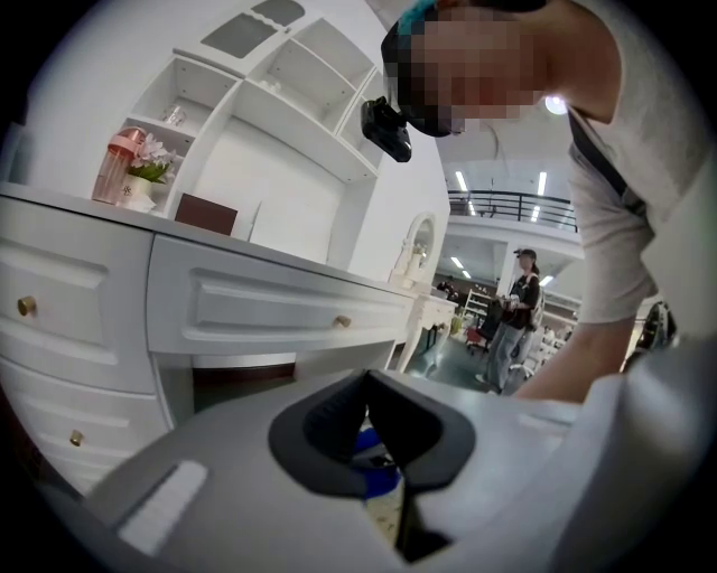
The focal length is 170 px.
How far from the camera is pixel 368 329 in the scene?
0.414 meters

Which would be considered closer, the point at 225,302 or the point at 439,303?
the point at 225,302

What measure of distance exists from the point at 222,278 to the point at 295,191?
738mm

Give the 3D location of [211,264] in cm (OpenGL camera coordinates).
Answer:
(-18.1, 2.8, -16.0)

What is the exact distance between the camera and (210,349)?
17.5cm

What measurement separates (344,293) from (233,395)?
0.899 m

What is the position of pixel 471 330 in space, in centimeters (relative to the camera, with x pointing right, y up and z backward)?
(258.3, -103.1, -356.6)

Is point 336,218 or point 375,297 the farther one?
point 336,218

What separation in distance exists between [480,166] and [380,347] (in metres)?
5.905

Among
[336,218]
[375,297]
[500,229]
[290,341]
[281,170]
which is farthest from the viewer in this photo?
[500,229]

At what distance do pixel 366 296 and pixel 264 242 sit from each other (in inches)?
23.07

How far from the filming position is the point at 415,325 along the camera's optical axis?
44.55 inches

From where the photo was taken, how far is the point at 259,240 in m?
0.661

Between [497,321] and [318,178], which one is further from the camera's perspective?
[497,321]

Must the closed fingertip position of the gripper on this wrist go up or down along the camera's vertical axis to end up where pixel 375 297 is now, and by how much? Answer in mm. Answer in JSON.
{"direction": "up", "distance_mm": 31}

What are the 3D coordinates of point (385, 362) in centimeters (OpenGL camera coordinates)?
(8.3, -26.9, -57.6)

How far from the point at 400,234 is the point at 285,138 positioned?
43.32 inches

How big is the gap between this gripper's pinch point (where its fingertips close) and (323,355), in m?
0.798

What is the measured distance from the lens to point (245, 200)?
59.0 centimetres

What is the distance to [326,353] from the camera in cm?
80.5

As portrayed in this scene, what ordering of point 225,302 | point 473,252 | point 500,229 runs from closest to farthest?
1. point 225,302
2. point 500,229
3. point 473,252

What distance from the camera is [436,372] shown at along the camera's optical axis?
1.749 metres

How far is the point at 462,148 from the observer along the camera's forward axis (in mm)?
3596

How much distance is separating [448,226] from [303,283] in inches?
177.45

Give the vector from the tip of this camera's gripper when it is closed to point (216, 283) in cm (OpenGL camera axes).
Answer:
(-18.9, 5.8, -6.1)

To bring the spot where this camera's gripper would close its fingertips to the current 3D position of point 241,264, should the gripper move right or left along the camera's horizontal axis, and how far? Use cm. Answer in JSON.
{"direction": "left", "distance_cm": 16.2}

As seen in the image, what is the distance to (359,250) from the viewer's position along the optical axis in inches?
31.85
